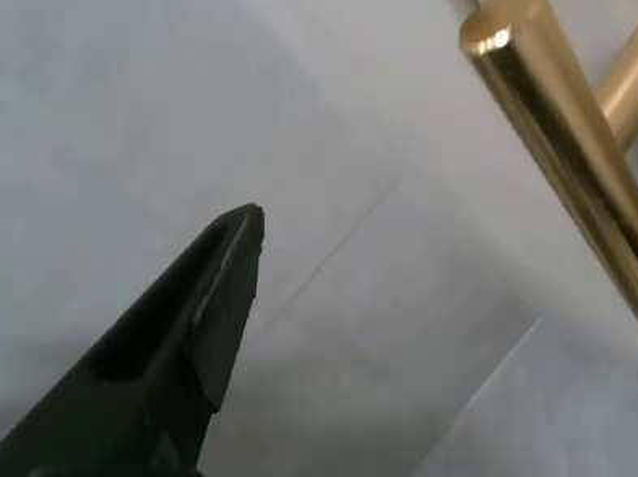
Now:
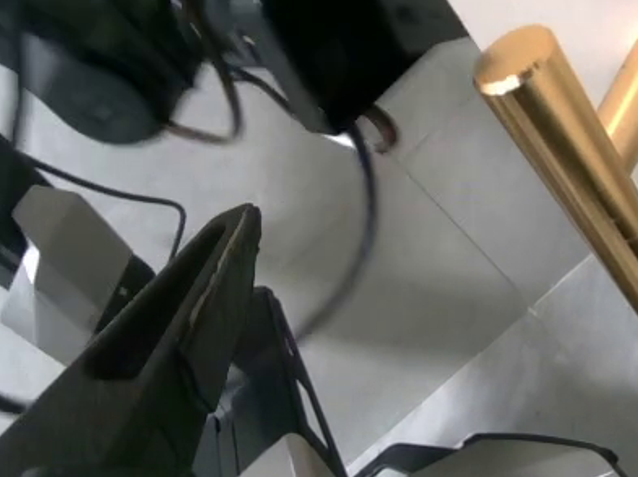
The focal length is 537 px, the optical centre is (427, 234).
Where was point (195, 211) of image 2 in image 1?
hidden
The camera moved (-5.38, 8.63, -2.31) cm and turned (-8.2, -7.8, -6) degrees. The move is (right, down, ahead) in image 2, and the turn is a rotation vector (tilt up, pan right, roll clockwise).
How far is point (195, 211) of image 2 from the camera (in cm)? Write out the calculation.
Match in image 1: hidden, so can't triangulate
Estimated depth ≈ 77.7 cm
